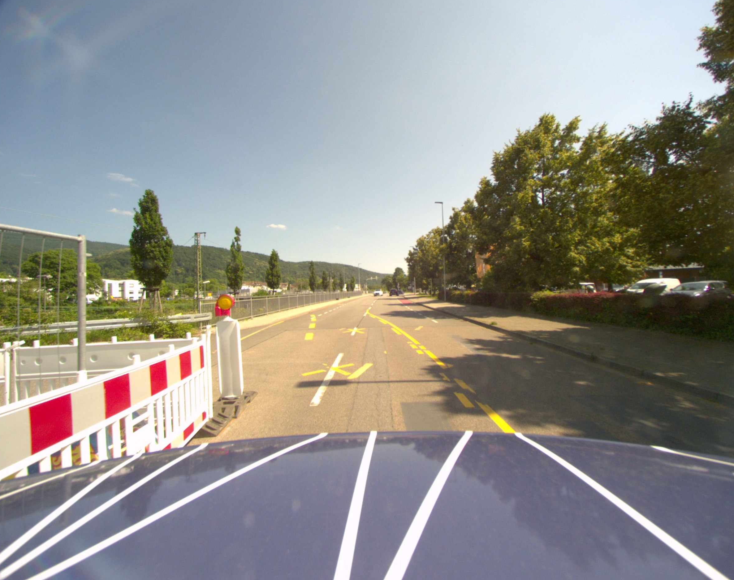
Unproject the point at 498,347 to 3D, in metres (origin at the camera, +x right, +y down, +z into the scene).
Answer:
(3.68, 1.62, 7.80)

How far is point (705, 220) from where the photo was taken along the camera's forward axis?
6.08 metres

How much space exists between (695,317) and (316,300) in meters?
30.9

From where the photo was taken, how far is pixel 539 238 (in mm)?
14706

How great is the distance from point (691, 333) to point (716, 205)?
296cm

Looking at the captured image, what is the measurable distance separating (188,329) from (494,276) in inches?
651

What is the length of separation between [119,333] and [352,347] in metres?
7.90

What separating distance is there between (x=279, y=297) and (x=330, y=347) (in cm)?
1851

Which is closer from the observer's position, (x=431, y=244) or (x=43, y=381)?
(x=43, y=381)

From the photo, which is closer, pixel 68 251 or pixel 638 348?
pixel 638 348

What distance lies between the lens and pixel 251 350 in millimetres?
8611

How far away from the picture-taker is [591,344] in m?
7.24

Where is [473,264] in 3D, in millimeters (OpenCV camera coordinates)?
(10582, -2516, 27675)

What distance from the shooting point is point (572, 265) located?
13276 mm

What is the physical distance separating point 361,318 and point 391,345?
7.96 meters

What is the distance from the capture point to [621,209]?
778 cm

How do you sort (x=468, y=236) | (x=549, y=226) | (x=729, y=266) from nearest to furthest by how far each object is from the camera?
1. (x=729, y=266)
2. (x=549, y=226)
3. (x=468, y=236)

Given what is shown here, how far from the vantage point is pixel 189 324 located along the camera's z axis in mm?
11188

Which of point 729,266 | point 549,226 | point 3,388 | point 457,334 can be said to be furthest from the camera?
point 549,226

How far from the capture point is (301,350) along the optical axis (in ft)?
26.7

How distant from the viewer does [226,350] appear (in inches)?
151

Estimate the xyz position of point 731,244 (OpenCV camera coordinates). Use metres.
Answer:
(7.64, -0.95, 5.70)

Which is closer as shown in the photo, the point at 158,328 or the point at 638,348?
the point at 638,348
